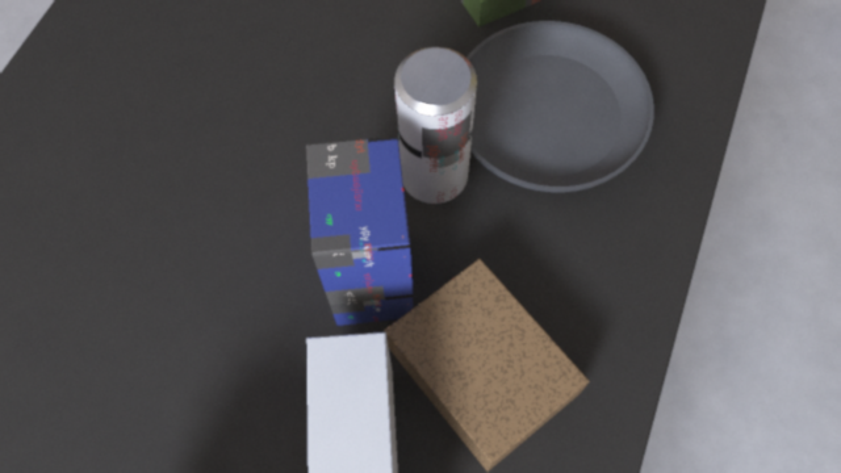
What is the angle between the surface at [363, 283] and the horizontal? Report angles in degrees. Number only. 90
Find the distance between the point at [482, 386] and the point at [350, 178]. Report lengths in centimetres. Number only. 16.4
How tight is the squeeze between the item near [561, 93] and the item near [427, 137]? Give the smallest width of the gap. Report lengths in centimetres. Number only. 0.4
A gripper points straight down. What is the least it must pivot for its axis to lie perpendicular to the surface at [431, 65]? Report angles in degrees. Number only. 0
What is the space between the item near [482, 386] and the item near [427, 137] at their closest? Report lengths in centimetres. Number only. 6.6
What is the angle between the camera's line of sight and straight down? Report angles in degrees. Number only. 24
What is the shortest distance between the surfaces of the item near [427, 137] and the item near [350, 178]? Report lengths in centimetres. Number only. 2.5
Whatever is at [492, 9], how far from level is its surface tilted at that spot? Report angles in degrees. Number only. 90
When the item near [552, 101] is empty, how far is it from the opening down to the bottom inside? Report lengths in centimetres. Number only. 1.7
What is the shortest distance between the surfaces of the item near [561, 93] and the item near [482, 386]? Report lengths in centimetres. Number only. 7.7
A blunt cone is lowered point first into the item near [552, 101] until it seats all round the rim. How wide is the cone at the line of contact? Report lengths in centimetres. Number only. 15.5
